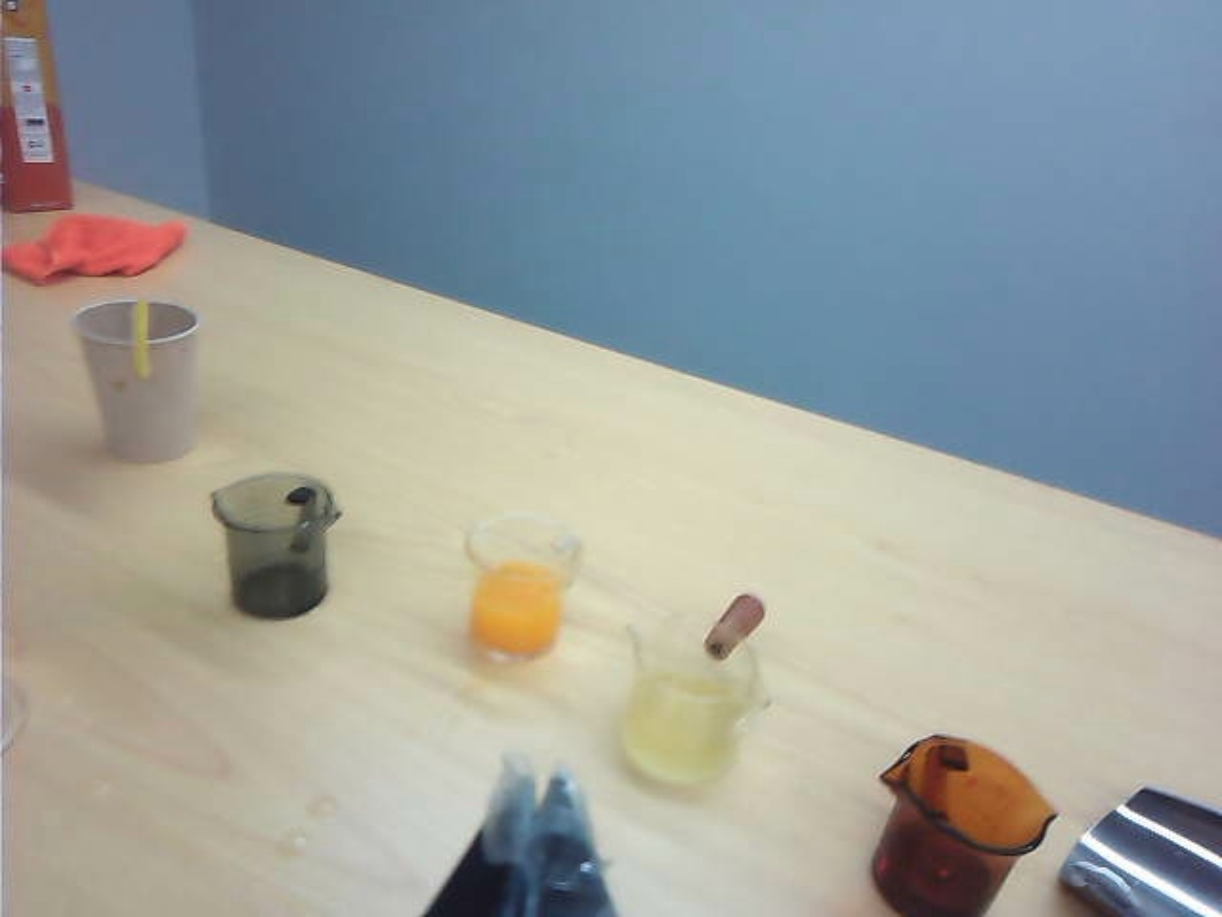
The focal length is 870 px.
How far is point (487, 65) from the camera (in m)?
1.400
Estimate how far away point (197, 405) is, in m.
0.606
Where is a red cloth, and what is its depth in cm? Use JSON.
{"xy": [86, 243], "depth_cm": 88.1}
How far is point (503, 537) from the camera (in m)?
0.544
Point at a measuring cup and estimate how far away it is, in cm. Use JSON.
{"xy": [277, 516], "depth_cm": 49.4}
